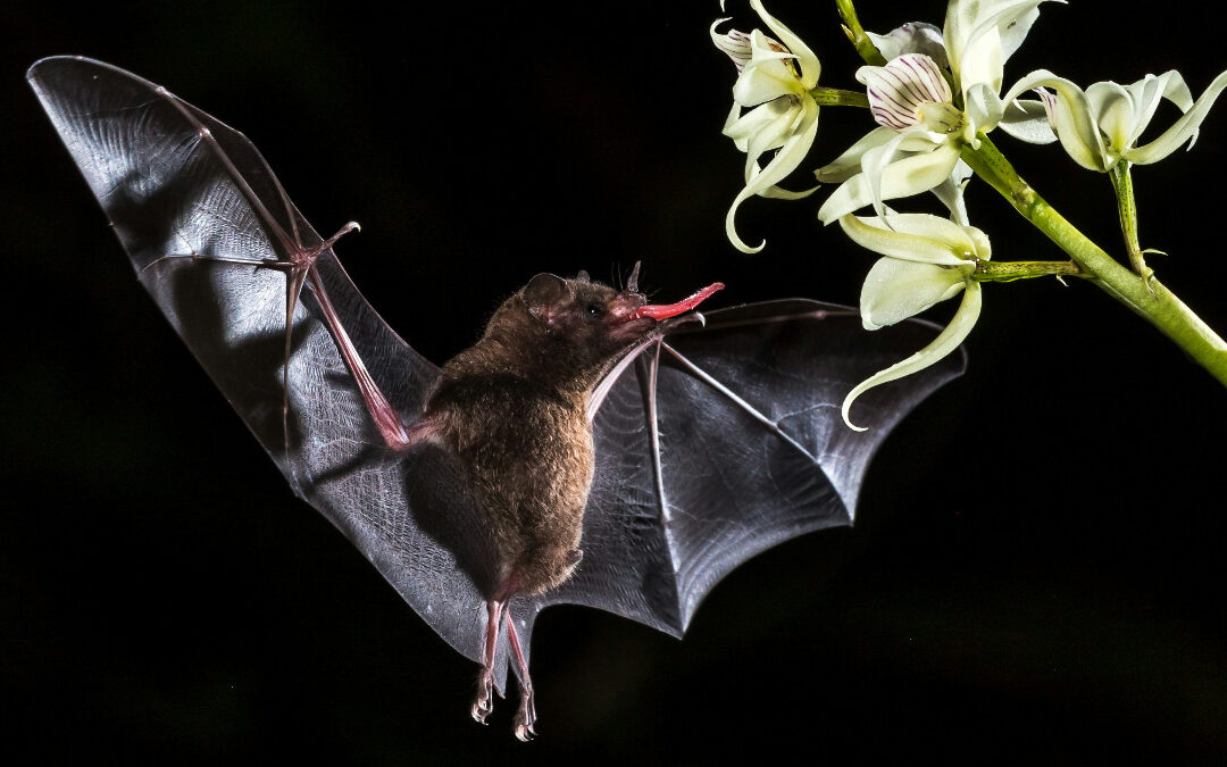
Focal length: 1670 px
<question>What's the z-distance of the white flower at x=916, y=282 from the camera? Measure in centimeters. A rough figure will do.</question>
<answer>Depth: 27 centimeters.</answer>
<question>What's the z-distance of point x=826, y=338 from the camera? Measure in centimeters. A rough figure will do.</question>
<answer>Depth: 36 centimeters.</answer>
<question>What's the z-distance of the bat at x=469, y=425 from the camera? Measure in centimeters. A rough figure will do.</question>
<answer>Depth: 32 centimeters.</answer>
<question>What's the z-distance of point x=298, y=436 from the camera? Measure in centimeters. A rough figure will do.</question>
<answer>Depth: 32 centimeters.</answer>
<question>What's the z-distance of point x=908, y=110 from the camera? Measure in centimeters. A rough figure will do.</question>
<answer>Depth: 26 centimeters.</answer>
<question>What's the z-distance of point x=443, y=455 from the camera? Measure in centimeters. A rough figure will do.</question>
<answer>Depth: 33 centimeters.</answer>
